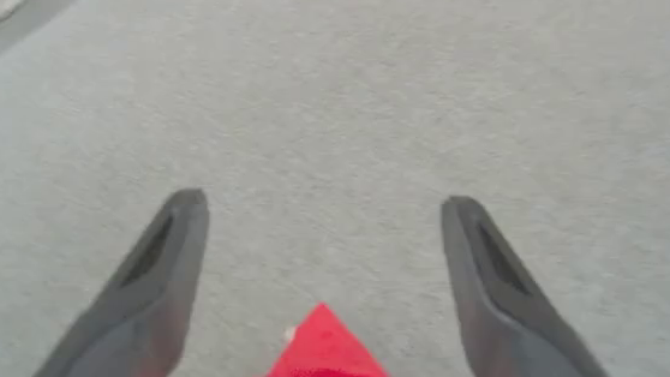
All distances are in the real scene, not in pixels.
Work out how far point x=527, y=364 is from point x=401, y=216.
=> It's about 21.2 centimetres.
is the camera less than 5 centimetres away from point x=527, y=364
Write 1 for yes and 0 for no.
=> 0
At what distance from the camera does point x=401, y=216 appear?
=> 28.9 centimetres, roughly.
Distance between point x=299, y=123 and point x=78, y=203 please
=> Around 14.4 centimetres, point to point.
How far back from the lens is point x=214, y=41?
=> Around 42.6 centimetres.
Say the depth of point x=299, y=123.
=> 34.7 centimetres from the camera.
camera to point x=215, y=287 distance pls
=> The depth is 29.0 centimetres.
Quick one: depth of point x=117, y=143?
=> That's 37.9 centimetres.
